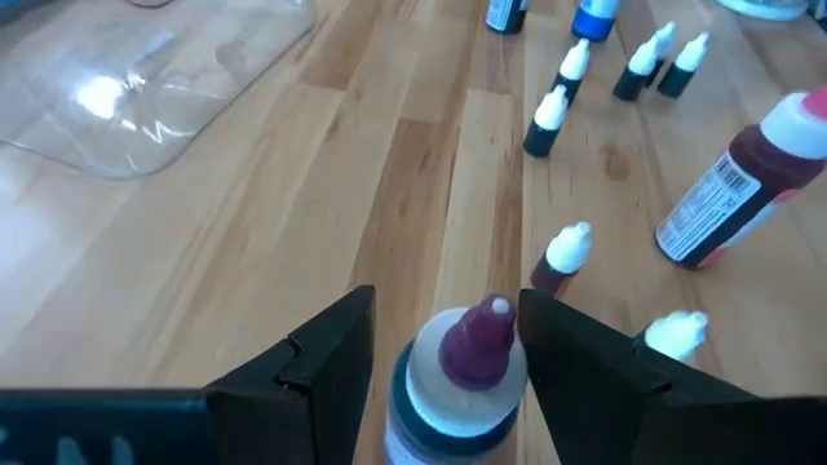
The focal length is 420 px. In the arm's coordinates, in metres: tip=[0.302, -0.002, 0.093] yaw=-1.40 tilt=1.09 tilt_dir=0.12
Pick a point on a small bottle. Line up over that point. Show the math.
Small bottle: pixel (564, 258)
Going straight down, the gripper lands at: (455, 309)
Gap right in the image ≈ 0.064 m
Gap up in the image ≈ 0.063 m
Image right, in the arm's axes = (cos(yaw), sin(yaw)) = (cos(-1.40), sin(-1.40)) = (0.170, -0.985)
Image up, in the arm's axes = (-sin(yaw), cos(yaw)) = (0.985, 0.170)
Move = gap right × image right + gap up × image up = 0.064 × (0.170, -0.985) + 0.063 × (0.985, 0.170) = (0.073, -0.052) m
Target = tip + move = (0.302, -0.002) + (0.073, -0.052) = (0.375, -0.054) m
Distance to move = √(0.073² + (-0.052)²) = 0.090 m
Lined up already (within 0.02 m)? 0.090 ≥ 0.02, so no
